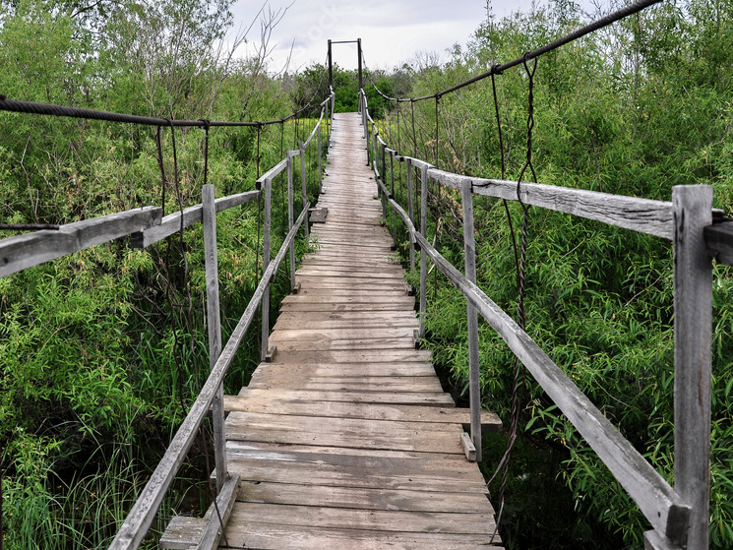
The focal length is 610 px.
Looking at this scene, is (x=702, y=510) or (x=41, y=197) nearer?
(x=702, y=510)

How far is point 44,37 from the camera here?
4953mm

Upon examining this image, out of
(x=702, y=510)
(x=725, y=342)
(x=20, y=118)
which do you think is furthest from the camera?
(x=20, y=118)

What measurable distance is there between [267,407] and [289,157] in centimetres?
261

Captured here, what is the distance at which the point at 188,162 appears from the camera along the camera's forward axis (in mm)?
5011

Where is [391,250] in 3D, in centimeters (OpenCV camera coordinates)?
(26, -27, 658)

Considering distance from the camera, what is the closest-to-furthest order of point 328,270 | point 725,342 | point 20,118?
point 725,342
point 20,118
point 328,270

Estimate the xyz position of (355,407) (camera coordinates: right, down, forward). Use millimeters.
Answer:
(-59, 689, 3176)

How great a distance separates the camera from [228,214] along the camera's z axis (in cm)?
480

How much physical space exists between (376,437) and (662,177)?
2.03 meters

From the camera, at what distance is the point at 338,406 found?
10.4 ft

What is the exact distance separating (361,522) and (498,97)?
10.1ft

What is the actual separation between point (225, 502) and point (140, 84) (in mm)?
4312

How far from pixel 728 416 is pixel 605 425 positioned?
144 centimetres

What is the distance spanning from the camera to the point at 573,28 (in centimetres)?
395

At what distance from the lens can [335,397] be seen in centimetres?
328

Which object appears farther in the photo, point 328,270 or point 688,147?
point 328,270

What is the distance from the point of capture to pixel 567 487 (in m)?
3.48

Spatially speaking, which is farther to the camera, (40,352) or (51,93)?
(51,93)

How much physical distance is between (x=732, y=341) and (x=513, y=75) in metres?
2.35

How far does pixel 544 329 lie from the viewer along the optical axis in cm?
304

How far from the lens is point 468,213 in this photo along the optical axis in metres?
2.55

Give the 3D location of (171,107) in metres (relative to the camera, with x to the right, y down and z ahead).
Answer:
(-1.66, -1.43, 5.08)
